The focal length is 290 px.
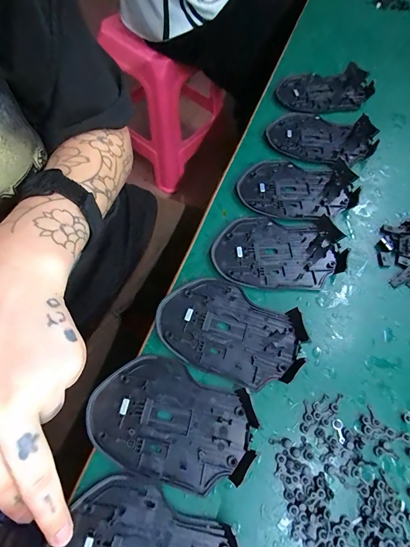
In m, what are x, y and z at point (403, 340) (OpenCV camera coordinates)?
(0.161, 0.054, 0.240)

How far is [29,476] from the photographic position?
15.3 cm

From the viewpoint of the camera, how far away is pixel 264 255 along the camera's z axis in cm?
26.9

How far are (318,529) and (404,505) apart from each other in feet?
0.194

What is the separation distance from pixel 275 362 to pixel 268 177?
0.189 metres

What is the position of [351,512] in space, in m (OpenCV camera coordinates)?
(0.093, 0.152, 0.187)

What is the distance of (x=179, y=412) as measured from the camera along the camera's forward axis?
0.211 m

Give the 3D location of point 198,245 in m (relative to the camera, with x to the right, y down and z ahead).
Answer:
(-0.006, -0.026, 0.275)

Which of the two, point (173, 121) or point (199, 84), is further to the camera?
point (199, 84)

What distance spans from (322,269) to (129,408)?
195 mm

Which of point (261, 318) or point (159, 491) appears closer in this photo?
point (159, 491)

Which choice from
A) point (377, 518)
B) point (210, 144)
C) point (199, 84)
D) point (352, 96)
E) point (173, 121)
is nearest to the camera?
point (377, 518)

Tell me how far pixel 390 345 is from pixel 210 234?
178 mm

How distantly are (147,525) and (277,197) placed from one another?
0.925ft

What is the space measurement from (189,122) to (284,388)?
1336 mm

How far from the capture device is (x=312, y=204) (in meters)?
0.296

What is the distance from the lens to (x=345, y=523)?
185mm

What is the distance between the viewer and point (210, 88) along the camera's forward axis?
1104 millimetres

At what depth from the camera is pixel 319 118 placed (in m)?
0.350

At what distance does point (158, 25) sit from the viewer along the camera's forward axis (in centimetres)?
73.1

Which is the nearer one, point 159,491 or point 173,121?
point 159,491

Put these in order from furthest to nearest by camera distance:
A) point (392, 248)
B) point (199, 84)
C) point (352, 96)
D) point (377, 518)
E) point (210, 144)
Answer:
point (210, 144) → point (199, 84) → point (352, 96) → point (392, 248) → point (377, 518)

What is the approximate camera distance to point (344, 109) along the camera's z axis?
0.362 metres
